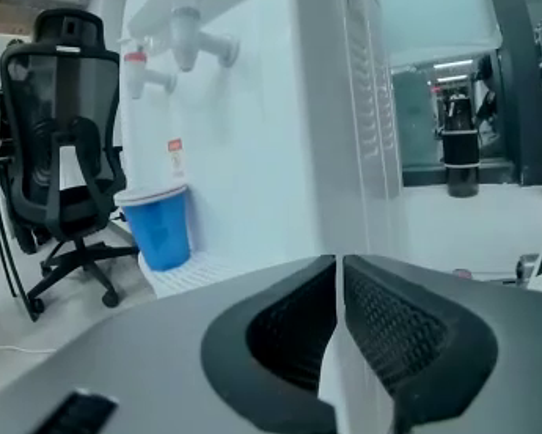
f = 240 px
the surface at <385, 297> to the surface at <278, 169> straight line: 8.8cm.
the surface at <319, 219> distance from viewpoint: 13.9cm.
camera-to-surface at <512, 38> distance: 27.4cm.
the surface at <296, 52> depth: 11.0cm.
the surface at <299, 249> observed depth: 14.7cm.
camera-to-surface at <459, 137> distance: 41.0cm.
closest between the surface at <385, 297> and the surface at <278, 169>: The surface at <385, 297>.
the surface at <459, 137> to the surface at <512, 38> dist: 32.9cm.
